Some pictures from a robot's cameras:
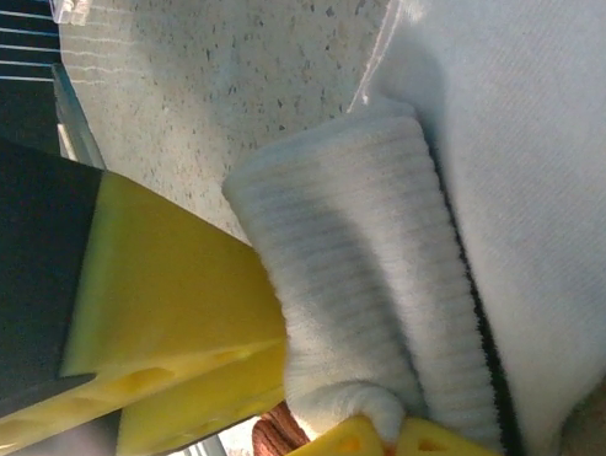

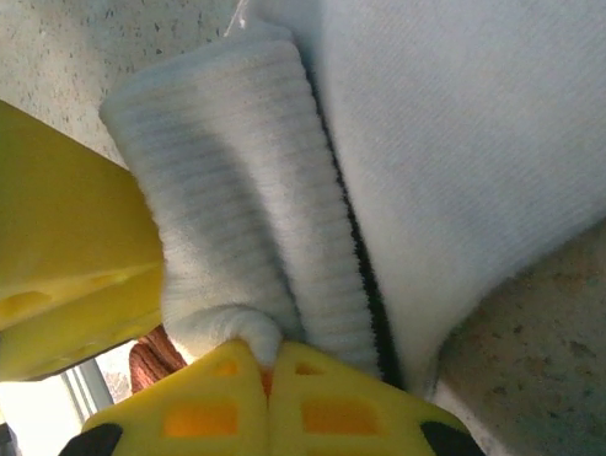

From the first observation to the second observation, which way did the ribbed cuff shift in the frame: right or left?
Left.
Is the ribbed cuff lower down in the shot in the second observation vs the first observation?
No.
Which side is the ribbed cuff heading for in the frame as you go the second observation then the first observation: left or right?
Right.
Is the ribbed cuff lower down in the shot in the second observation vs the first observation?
No.
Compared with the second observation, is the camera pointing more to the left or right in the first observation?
Left.
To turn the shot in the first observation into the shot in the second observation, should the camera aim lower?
Yes.
